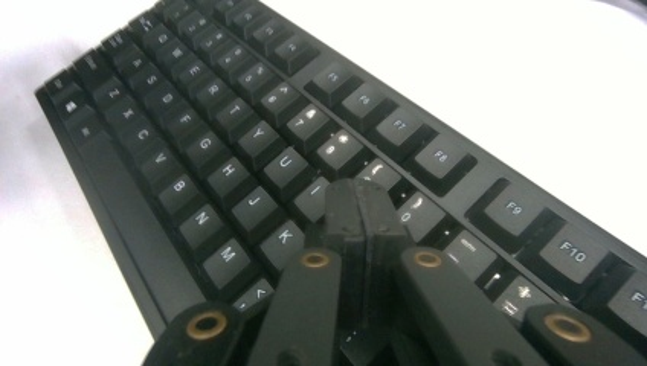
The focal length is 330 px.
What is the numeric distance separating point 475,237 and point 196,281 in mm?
93

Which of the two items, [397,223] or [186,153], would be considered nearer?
[397,223]

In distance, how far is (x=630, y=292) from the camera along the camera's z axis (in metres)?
0.09

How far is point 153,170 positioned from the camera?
0.454ft

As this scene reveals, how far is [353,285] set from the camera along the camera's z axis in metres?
0.08

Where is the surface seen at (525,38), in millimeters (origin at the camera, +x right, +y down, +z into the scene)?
(98, -70, 159)

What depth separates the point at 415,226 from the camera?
0.10 meters

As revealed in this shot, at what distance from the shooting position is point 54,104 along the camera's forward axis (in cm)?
17.5

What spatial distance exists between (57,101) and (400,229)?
19.5 centimetres

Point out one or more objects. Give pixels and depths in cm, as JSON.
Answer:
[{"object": "keyboard", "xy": [229, 153], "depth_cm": 13.5}]

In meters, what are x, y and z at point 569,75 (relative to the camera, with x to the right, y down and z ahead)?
(0.109, -0.048, 0.146)

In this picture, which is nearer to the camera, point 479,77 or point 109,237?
point 109,237

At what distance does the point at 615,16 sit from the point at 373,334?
0.611ft

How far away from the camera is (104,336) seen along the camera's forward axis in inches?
5.12

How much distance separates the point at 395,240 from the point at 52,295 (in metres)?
0.15

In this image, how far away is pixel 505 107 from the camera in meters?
0.14

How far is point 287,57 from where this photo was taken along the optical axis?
0.15 m
